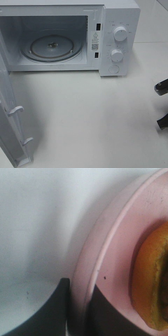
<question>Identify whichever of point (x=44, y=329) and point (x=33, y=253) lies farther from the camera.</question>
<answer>Point (x=33, y=253)</answer>
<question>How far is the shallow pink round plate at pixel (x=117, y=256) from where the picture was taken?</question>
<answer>0.133 m</answer>
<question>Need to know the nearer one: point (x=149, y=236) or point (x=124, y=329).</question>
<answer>Point (x=124, y=329)</answer>
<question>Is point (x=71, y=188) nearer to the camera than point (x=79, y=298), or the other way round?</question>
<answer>Point (x=79, y=298)</answer>
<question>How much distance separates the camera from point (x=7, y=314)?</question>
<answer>0.104 m</answer>
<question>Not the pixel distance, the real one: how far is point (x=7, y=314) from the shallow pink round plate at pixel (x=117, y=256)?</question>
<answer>0.083 m</answer>
